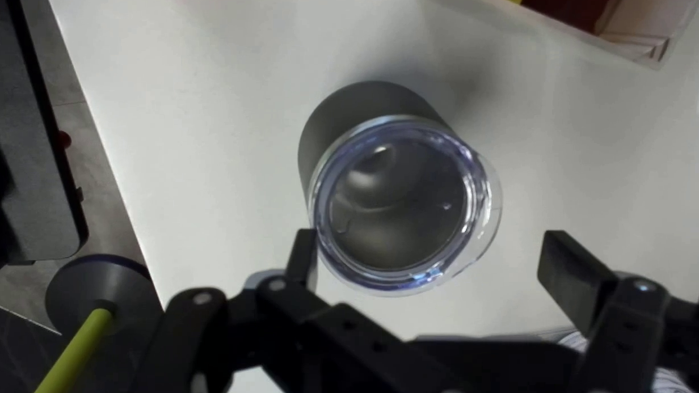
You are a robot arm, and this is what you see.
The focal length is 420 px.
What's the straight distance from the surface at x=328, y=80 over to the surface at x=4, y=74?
22.2 cm

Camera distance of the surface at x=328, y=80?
26.8 cm

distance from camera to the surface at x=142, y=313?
123.9 cm

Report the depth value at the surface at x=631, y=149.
31.2 cm

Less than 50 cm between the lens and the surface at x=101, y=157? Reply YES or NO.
NO

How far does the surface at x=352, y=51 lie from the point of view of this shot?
26.2 cm

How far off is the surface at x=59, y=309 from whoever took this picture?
121.1 cm

